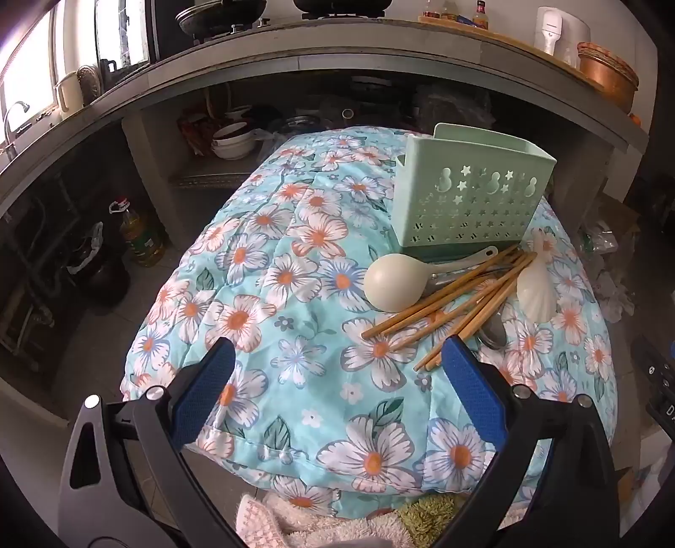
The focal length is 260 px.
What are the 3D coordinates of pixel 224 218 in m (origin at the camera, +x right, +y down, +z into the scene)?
(-0.160, -0.070, 0.332)

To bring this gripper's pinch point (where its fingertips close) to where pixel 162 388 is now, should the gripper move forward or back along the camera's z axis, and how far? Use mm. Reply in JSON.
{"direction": "back", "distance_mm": 65}

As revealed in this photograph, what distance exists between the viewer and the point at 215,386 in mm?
87

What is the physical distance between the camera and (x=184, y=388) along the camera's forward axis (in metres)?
0.068

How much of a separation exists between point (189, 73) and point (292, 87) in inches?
21.79

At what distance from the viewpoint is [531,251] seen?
28.8 centimetres

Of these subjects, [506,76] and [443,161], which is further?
[506,76]

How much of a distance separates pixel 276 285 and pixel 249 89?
3.604 feet

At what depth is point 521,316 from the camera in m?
0.226

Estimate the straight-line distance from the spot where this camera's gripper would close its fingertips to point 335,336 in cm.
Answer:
9.4

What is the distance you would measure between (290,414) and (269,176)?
0.365 meters

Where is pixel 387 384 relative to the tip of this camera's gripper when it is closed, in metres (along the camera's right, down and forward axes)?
(0.039, 0.057, 0.058)

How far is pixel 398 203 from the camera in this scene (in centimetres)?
25.7

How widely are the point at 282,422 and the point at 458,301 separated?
199mm

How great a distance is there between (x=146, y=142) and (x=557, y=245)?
43.10 inches

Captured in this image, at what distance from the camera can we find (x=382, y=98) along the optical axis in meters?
0.752

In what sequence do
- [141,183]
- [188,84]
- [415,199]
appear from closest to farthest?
[415,199], [188,84], [141,183]

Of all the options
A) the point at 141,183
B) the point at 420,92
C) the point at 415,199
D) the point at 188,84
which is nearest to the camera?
the point at 415,199

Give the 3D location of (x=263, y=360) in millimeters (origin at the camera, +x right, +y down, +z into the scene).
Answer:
(-65, 78, 204)

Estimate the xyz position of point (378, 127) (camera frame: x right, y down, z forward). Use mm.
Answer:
(84, -302, 496)

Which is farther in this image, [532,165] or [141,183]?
[141,183]

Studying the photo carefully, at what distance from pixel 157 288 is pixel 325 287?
3.131 feet

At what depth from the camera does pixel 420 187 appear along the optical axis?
0.215 metres

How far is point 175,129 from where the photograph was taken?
70.6 centimetres

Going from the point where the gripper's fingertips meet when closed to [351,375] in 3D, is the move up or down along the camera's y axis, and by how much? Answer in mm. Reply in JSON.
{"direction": "down", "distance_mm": 50}

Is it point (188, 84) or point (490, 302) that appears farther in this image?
point (188, 84)

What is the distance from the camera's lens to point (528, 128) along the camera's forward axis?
2.186 feet
